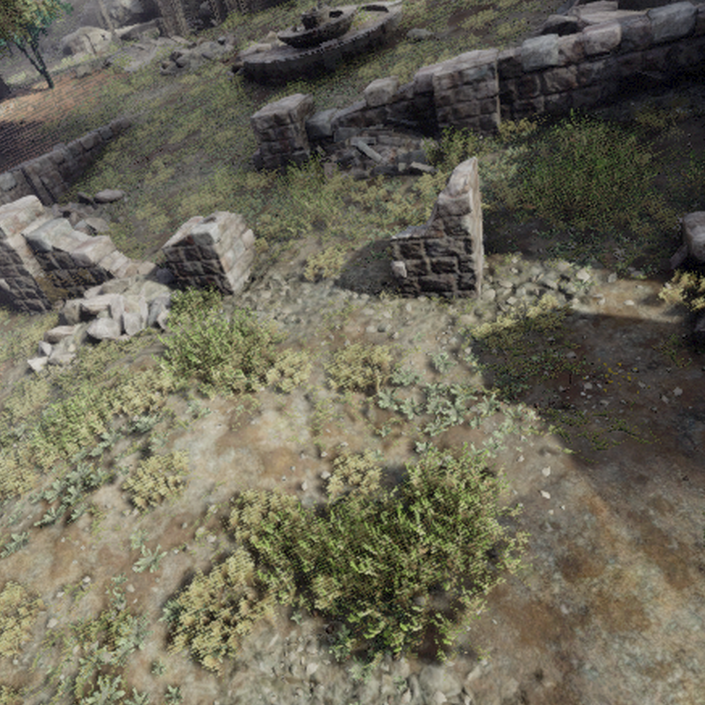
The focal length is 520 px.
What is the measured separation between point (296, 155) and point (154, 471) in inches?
367

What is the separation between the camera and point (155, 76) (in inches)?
971

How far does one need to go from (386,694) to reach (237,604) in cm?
180

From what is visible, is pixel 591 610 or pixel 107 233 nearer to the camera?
pixel 591 610

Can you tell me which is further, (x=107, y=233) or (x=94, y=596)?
(x=107, y=233)

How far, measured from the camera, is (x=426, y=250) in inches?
332

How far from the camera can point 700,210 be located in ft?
28.7

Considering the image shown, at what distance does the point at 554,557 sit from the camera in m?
5.86

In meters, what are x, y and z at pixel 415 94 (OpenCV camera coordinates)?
(1.37, -5.94, 11.95)

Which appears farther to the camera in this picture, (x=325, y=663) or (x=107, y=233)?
(x=107, y=233)

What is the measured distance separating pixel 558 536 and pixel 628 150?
23.7 ft

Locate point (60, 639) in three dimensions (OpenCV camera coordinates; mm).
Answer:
(-3372, 3298, 5668)

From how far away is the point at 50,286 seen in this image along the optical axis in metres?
11.9

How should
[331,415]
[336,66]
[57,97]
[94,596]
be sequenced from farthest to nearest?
[57,97] > [336,66] > [331,415] > [94,596]

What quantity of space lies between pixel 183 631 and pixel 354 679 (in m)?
1.95

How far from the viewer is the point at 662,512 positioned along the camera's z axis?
5952mm

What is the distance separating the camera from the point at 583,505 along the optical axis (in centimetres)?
619

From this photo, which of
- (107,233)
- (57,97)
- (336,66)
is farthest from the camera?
(57,97)

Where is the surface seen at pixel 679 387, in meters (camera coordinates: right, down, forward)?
(4.03, 0.43, 6.99)

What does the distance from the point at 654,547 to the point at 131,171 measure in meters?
17.8

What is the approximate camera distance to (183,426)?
293 inches

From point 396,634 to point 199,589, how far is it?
226cm

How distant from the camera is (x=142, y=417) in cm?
722
